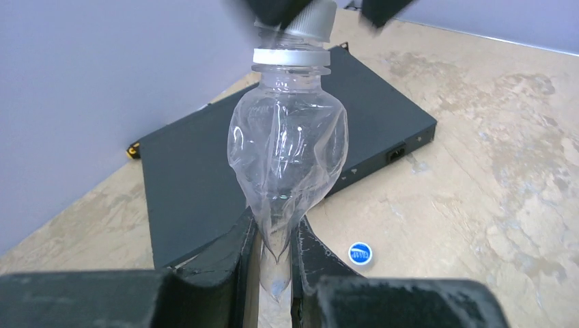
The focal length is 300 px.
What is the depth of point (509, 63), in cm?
52.8
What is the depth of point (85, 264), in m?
0.466
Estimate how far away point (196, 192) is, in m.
0.448
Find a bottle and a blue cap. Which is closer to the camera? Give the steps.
Bottle: pixel (288, 126), depth: about 11.1 cm
Blue cap: pixel (360, 251), depth: about 36.6 cm
Depths: 11.1 < 36.6
Closer to the camera: bottle
